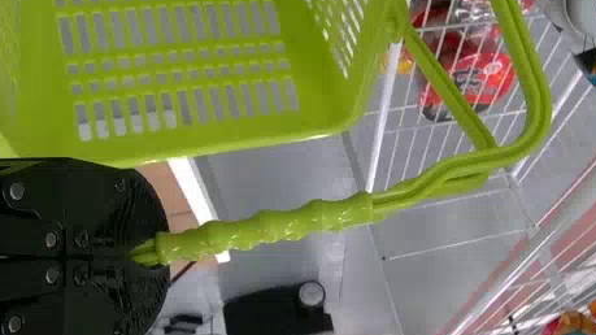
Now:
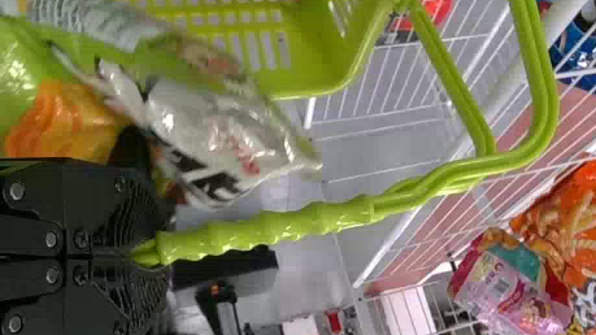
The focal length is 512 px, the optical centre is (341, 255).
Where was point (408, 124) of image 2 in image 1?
[469, 195]
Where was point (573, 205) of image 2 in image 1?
out of view
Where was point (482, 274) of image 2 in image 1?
out of view
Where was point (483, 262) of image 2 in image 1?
out of view
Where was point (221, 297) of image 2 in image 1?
out of view
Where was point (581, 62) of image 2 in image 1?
out of view
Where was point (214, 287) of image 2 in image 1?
out of view
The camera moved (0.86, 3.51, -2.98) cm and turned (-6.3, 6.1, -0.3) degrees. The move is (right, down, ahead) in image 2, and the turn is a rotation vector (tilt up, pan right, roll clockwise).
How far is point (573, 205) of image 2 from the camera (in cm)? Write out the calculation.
In image 1: out of view, so can't triangulate
Depth ≈ 51.3 cm
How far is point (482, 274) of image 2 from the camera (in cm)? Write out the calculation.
In image 1: out of view, so can't triangulate
Depth ≈ 66.7 cm
